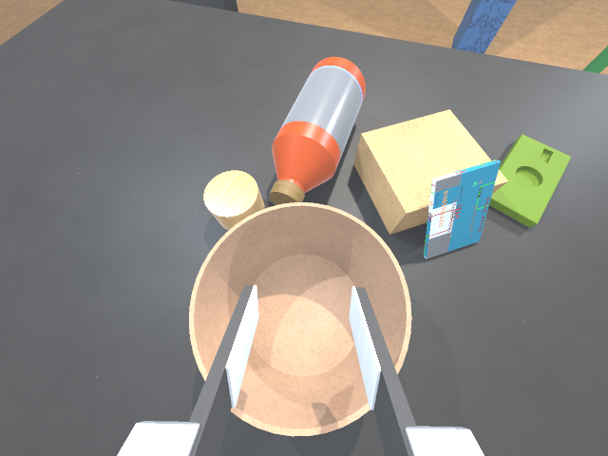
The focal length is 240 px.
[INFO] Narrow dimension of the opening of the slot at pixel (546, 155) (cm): 0.9 cm
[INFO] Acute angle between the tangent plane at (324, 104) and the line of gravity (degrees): 80°
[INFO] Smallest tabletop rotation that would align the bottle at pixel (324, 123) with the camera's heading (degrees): 24°
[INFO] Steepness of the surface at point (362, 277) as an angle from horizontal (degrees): 76°
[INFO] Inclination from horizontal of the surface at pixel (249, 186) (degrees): 0°
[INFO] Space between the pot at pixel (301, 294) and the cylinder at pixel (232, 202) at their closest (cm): 3.3 cm
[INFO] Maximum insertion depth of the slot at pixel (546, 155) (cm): 0.4 cm
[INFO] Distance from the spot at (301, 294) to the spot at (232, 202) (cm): 10.2 cm
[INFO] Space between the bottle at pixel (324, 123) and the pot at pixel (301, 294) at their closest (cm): 2.3 cm
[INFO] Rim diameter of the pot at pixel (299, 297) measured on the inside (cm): 12.2 cm
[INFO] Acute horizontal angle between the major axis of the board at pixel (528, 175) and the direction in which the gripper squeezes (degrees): 51°
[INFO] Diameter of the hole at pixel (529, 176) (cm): 2.6 cm
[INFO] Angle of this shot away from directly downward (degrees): 24°
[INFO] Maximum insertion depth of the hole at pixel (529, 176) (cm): 0.5 cm
